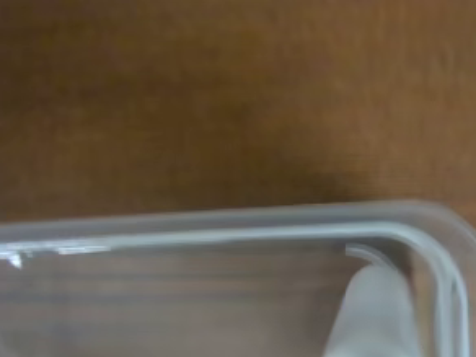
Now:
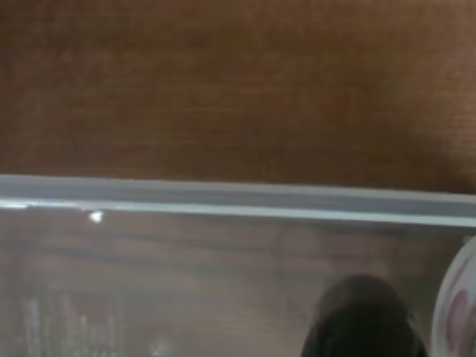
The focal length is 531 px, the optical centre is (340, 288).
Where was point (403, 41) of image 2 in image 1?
[268, 76]
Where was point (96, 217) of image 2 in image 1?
[15, 262]
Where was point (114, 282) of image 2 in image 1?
[41, 319]
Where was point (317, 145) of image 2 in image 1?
[204, 178]
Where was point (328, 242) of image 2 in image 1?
[225, 264]
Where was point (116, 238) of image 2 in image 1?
[38, 279]
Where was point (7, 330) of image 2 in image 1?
out of view
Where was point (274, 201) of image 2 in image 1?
[173, 232]
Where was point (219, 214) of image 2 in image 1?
[125, 248]
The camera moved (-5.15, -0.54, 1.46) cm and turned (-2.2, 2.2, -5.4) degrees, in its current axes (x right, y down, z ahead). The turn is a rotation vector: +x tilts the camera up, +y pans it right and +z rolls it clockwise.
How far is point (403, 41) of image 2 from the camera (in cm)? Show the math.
Match in image 1: (268, 76)
Lens distortion: small
Without the rotation = (268, 76) rotated by (2.2, -2.2, 5.4) degrees = (268, 44)
Shift in x = 268 - 403 = -135 px
Pixels from centre = 268 - 340 = -72 px
Depth = (focal length × move right - pixels from centre × move ahead) / shift = (531 × (-5.15) - (-72) × 1.46) / (-135) = (-2734.65 - (-105.12)) / (-135) = -2629.53 / (-135) = 19.5 cm
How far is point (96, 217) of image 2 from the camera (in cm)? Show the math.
Match in image 1: (15, 262)
Lens distortion: small
Without the rotation = (15, 262) rotated by (2.2, -2.2, 5.4) degrees = (-10, 208)
Shift in x = -10 - 96 = -106 px
Pixels from centre = -10 - 340 = -350 px
Depth = (focal length × move right - pixels from centre × move ahead) / shift = (531 × (-5.15) - (-350) × 1.46) / (-106) = (-2734.65 - (-511)) / (-106) = -2223.65 / (-106) = 21.0 cm
